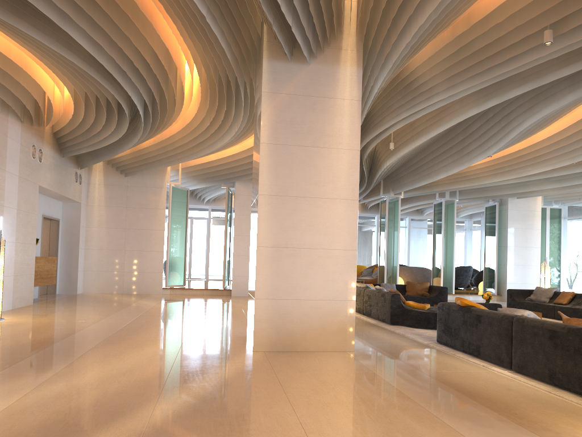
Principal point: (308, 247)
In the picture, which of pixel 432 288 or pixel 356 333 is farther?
pixel 432 288

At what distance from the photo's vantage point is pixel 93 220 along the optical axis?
593 inches

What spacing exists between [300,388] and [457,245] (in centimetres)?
2207

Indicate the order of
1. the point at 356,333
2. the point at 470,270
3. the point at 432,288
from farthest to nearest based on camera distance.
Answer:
1. the point at 470,270
2. the point at 432,288
3. the point at 356,333

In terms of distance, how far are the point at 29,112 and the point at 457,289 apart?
53.3 feet

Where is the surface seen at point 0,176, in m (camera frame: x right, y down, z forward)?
(-5.55, -1.28, 9.08)

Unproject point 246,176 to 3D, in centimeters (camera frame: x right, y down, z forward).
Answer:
(-181, -211, 1485)

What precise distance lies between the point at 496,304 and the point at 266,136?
395 centimetres

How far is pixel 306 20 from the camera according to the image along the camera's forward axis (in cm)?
546

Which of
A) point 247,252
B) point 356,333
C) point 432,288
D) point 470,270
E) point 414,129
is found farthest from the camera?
point 470,270

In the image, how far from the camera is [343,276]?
20.4ft

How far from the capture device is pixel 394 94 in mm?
8258

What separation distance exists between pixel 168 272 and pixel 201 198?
6.31 meters

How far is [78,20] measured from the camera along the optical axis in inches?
215

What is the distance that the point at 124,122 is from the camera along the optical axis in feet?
32.6

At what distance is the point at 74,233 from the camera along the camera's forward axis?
47.2 feet

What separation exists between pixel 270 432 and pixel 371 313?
703cm

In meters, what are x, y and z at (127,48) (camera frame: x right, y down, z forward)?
(-2.32, -2.54, 6.45)

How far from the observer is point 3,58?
7.57 meters

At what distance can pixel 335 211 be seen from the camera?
622cm

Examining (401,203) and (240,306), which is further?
(401,203)

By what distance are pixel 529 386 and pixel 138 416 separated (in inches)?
135

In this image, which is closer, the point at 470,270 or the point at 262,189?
the point at 262,189
